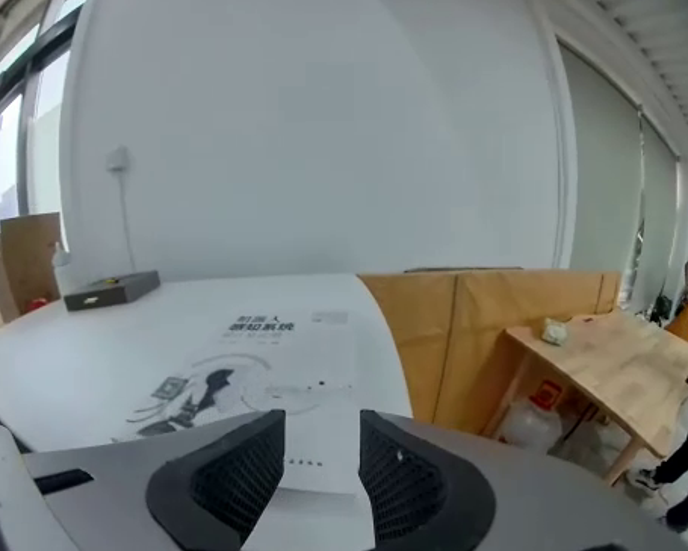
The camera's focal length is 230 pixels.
Query: Work out how far point x=185, y=317 is from the camera's viewpoint. Measure in cm.
Result: 35.4
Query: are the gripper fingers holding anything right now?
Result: no, nothing between them
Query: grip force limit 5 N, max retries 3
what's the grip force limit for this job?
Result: The grip force limit is 5 N.
Query: I'm checking: the spot located at x=262, y=354 further than 9.5 centimetres from the camera?
Result: Yes.
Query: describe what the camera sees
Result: Two black gripper fingers point at a white tabletop with printed Chinese text and graphics, with a dark box on the left, a wooden table on the right and a plain pale wall behind.
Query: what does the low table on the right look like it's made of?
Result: light-colored wood
